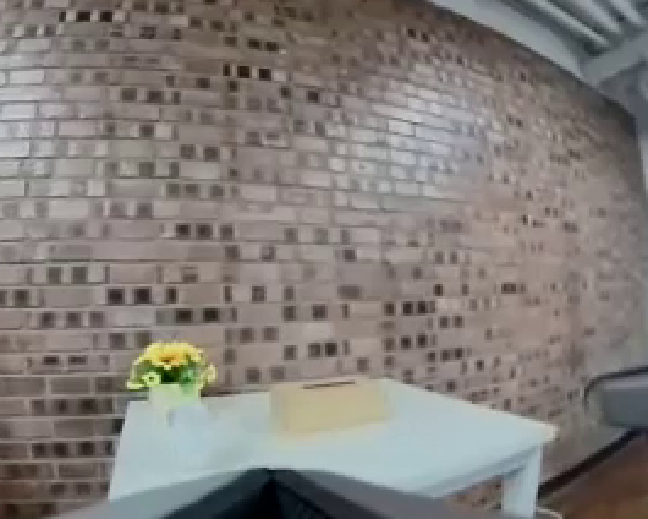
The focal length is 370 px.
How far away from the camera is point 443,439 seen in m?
0.613

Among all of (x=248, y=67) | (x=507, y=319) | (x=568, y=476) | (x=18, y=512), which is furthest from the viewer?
(x=568, y=476)

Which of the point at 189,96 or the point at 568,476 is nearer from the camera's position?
the point at 189,96

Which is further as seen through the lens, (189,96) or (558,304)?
(558,304)

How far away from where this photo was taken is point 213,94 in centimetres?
101.8

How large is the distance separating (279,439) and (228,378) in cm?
37.1

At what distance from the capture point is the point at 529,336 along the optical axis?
4.880 feet

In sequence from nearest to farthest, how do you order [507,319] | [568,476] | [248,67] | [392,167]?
[248,67] → [392,167] → [507,319] → [568,476]

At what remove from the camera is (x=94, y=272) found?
2.692 feet

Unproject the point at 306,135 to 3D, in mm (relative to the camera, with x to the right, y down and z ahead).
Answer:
(-46, -384, 1132)

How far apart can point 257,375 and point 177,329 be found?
0.259m

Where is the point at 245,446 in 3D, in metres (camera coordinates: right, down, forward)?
(-0.126, 0.321, 0.575)

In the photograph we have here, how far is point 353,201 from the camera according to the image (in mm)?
1174

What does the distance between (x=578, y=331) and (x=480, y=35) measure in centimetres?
146.1

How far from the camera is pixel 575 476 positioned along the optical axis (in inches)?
63.07

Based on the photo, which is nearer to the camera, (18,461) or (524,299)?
(18,461)

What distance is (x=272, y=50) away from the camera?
1.121m

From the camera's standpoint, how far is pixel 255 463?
50.4 cm

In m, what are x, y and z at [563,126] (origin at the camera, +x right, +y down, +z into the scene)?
(1.280, -0.705, 1.815)

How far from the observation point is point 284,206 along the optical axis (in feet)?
3.514

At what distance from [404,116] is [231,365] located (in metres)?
1.035

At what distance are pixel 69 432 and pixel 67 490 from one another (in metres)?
0.169

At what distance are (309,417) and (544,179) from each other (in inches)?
62.89
